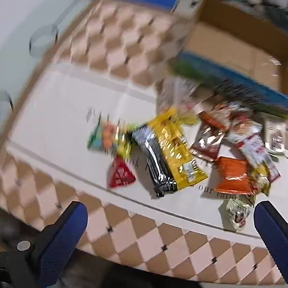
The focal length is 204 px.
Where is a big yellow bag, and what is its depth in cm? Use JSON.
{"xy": [173, 150], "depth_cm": 42.2}
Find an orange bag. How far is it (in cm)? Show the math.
Pixel: (231, 176)
Endpoints: (232, 194), (236, 159)
Apparent size = √((236 - 232)² + (194 - 159)²) = 35 px
Physical size ≈ 7.8 cm
Distance from the camera = focal length · physical size / apparent size = 204 · 7.8 / 35 = 45.5 cm
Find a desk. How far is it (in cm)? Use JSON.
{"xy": [135, 242], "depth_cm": 39.2}
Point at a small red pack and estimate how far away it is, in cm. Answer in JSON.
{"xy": [121, 175], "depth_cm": 41.4}
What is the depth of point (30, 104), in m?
0.421
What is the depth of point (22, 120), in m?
0.408
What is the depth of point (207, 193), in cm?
44.3
